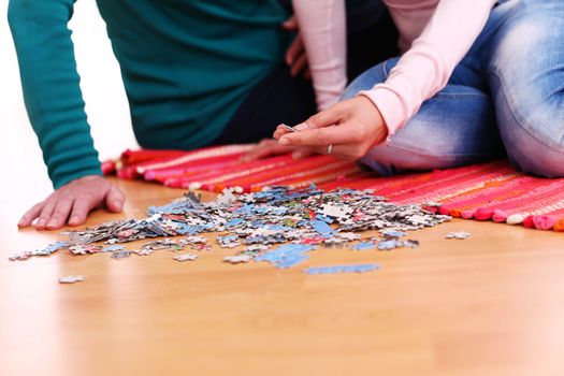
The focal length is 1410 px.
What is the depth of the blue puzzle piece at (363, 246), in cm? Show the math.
Edges: (351, 246), (376, 244)
Physical span ~ 2.4 cm
Apparent span = sqrt((376 - 351)**2 + (246 - 244)**2) = 25 px
Distance from the camera = focal length * physical span / apparent span = 1410 * 2.4 / 25 = 135.4 cm
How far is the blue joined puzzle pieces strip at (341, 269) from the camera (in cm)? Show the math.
Edges: (304, 271), (378, 267)
Physical span ~ 7.1 cm
Apparent span = sqrt((378 - 304)**2 + (271 - 267)**2) = 74 px
Distance from the camera = focal length * physical span / apparent span = 1410 * 7.1 / 74 = 135.3 cm
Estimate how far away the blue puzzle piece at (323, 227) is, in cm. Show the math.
Edges: (311, 220), (332, 235)
Physical span ~ 2.7 cm
Apparent span = sqrt((332 - 311)**2 + (235 - 220)**2) = 26 px
Distance from the camera = focal length * physical span / apparent span = 1410 * 2.7 / 26 = 146.4 cm
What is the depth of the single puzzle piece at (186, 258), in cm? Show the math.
Edges: (173, 258), (197, 256)
Physical span ~ 2.4 cm
Apparent span = sqrt((197 - 173)**2 + (258 - 256)**2) = 24 px
Distance from the camera = focal length * physical span / apparent span = 1410 * 2.4 / 24 = 141.0 cm
